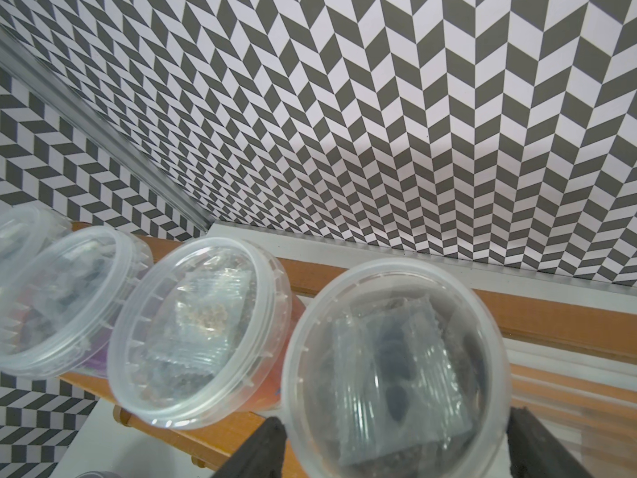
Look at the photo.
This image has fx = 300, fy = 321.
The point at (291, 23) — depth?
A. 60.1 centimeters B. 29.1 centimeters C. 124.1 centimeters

B

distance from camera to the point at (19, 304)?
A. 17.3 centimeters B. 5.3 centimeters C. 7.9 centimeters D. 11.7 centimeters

A

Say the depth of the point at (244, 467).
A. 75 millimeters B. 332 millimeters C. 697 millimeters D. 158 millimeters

A

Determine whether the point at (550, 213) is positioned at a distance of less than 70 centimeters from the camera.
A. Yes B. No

A

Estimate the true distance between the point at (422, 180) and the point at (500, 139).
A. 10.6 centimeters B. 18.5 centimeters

A

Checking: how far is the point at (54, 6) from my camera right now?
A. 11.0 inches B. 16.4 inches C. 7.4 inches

B

